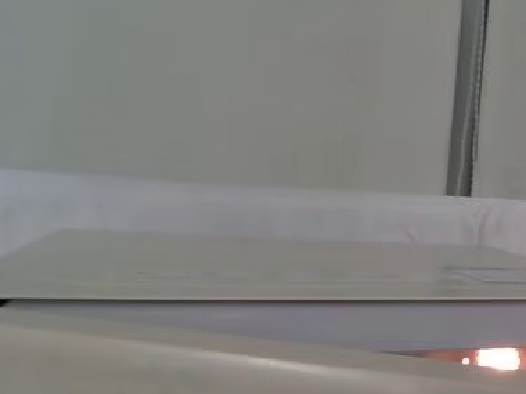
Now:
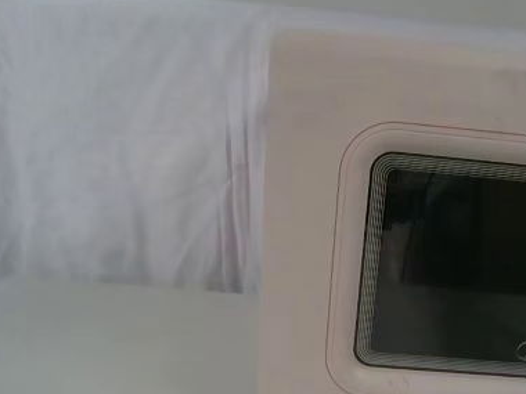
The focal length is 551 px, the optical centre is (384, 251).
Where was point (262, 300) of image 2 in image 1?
out of view
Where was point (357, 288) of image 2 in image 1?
out of view
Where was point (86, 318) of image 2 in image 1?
out of view
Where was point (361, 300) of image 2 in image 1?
out of view
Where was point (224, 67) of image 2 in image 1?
out of view
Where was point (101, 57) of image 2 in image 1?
out of view
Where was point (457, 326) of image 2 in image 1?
out of view
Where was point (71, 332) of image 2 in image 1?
out of view
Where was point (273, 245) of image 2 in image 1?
out of view
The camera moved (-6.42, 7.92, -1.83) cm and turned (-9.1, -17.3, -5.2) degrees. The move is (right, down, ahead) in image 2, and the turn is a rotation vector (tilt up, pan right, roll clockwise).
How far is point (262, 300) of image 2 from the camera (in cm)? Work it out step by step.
In image 1: out of view, so can't triangulate
Estimated depth ≈ 30.2 cm
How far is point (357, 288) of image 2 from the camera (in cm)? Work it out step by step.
In image 1: out of view, so can't triangulate
Estimated depth ≈ 30.6 cm
